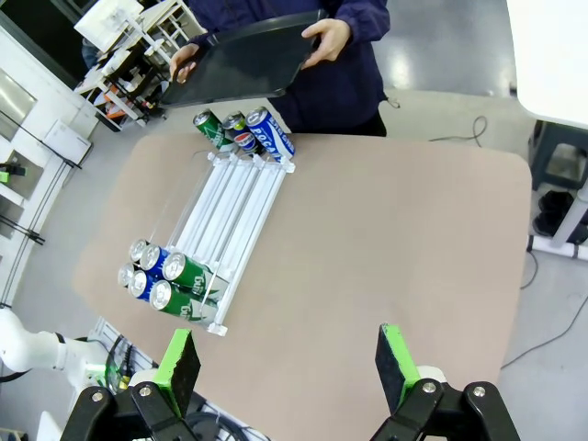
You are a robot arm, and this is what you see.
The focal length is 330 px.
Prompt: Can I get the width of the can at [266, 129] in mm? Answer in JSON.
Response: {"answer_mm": 51}

